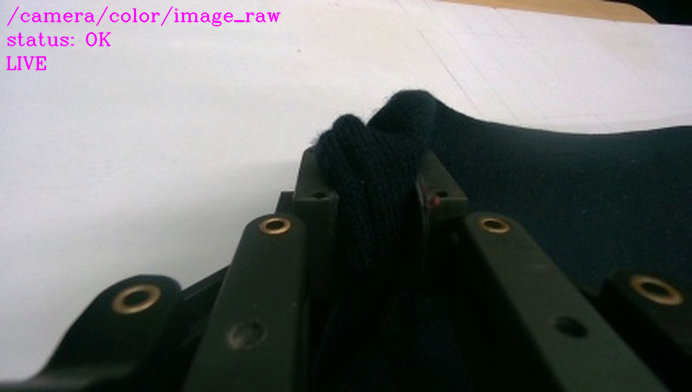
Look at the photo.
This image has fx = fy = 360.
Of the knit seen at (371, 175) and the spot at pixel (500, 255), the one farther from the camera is the knit seen at (371, 175).
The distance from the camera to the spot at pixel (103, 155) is 5.7in.
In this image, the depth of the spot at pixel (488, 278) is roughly 2.5in.
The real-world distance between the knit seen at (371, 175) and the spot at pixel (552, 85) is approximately 10.9in.
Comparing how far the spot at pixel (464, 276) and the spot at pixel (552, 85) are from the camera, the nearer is the spot at pixel (464, 276).
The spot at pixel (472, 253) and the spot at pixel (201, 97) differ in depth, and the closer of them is the spot at pixel (472, 253).
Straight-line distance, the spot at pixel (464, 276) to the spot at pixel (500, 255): 0.4in.
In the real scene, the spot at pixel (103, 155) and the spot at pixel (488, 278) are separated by 6.1in, point to point.
